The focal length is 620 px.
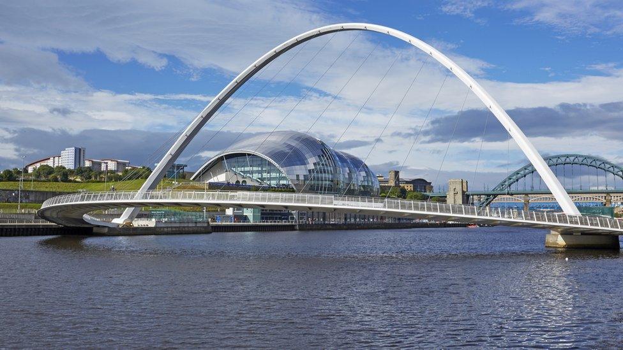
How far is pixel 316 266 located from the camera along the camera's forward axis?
4031 centimetres

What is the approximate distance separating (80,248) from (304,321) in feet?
121

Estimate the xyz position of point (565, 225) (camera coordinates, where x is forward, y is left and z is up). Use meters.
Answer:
(47.44, -19.51, -3.88)

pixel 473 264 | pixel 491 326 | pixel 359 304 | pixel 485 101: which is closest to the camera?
pixel 491 326

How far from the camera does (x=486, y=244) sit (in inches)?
2820

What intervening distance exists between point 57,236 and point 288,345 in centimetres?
5897

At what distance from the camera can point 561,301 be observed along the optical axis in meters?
27.2

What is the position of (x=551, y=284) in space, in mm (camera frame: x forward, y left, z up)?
(32375, -12611, -5761)

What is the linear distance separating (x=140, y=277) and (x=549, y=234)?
1544 inches

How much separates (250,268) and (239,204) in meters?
10.4

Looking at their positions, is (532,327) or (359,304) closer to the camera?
(532,327)

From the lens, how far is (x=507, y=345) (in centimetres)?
1903

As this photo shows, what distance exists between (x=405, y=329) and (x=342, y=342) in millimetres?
2759

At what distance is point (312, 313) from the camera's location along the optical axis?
2361cm

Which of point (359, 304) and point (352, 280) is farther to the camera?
point (352, 280)

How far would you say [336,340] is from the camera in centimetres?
1956

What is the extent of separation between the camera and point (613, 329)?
2122 centimetres

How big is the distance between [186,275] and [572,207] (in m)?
31.8

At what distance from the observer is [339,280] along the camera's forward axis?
1303 inches

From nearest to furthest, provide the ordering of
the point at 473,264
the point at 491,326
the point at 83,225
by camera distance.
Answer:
the point at 491,326 → the point at 473,264 → the point at 83,225

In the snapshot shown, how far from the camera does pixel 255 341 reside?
19266mm

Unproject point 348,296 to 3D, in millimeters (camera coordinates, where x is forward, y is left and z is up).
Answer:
(27875, -1687, -5480)
